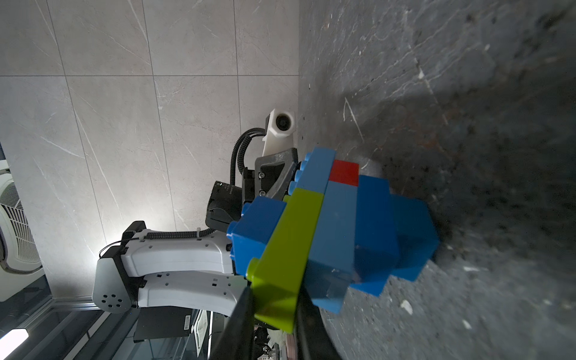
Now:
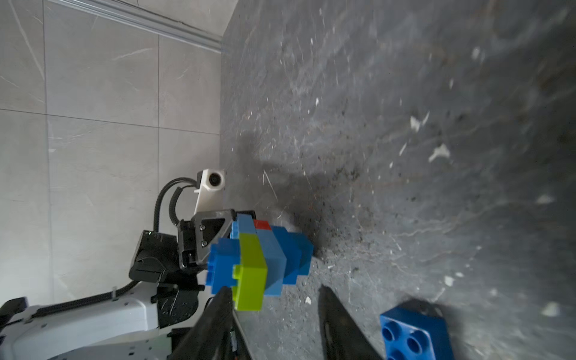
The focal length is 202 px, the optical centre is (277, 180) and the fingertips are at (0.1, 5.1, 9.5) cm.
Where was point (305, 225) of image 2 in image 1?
[413, 179]
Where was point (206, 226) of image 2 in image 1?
[265, 174]
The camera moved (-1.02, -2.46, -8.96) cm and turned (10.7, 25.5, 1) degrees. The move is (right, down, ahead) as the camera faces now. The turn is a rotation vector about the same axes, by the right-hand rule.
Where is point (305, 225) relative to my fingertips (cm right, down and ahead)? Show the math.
In image 1: (413, 179)
Lens distortion: small, but non-square pixels can throw off triangulation
Estimated depth ≈ 23.7 cm
Right of the camera ≈ 3.3 cm
Down from the camera ≈ 4.9 cm
From the fingertips = (right, down, depth) - fingertips = (3.3, 4.9, 23.7) - (0.1, 5.1, 9.5) = (3.2, -0.2, 14.2) cm
Would closing now pinch that exact spot? no
